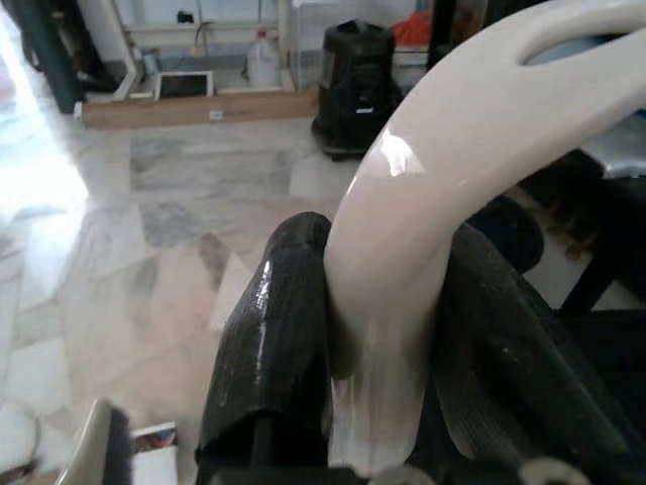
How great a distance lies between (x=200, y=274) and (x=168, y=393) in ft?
1.04

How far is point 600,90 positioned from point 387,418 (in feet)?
0.25

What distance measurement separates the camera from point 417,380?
7.8cm

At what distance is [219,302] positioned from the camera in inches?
38.37

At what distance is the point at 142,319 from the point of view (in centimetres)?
93.7

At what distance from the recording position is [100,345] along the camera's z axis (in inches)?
34.97

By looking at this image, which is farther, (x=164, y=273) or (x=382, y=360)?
(x=164, y=273)

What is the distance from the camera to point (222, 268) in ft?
3.48

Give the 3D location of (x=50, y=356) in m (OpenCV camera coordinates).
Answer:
(-0.584, 0.259, 0.869)

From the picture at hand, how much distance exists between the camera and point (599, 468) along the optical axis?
6.8cm

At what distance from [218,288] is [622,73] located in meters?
1.00

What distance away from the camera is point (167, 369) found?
846 mm

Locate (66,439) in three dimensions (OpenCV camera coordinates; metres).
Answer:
(-0.475, 0.375, 0.749)

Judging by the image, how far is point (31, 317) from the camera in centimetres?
94.2

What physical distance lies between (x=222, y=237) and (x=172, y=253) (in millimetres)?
140

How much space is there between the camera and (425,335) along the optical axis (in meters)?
0.07

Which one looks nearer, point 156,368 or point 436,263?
point 436,263

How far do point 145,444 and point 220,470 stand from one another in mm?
770

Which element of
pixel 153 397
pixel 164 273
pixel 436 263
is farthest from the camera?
pixel 164 273

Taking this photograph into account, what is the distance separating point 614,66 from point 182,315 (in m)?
0.97

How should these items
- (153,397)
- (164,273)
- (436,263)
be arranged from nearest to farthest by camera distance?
(436,263) → (153,397) → (164,273)

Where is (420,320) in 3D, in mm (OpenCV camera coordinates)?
(16, 14, 68)

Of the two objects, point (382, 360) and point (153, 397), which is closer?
point (382, 360)
